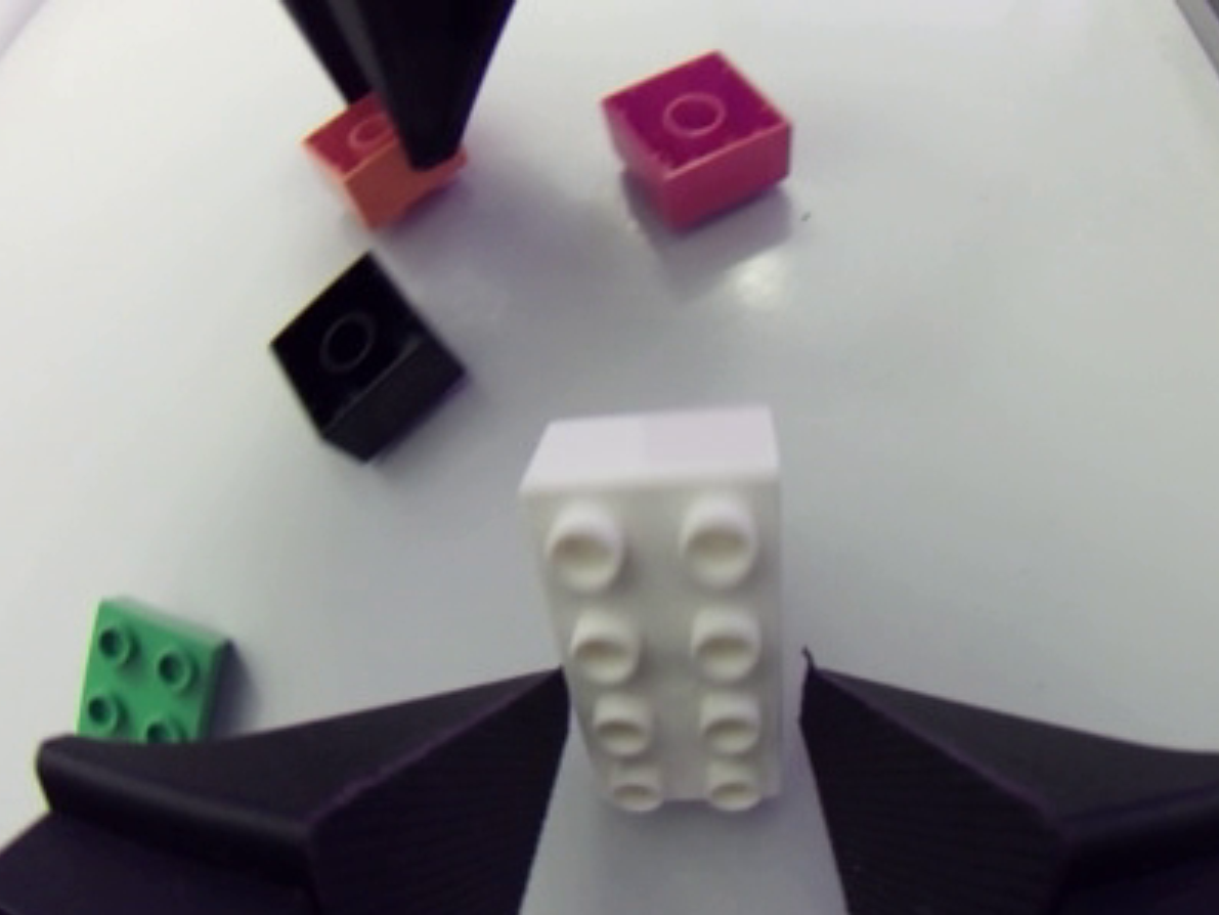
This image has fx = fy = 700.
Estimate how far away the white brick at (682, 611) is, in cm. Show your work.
Actual size: about 3.5 cm
Endpoints: (550, 614), (777, 609)
Size in pixels = sqrt((777 - 550)^2 + (614 - 609)^2) = 227 px
Distance = focal length * actual size / size in pixels = 700 * 3.5 / 227 = 10.8 cm
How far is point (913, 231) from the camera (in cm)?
14.8
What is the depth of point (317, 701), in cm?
13.6
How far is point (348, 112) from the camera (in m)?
0.146
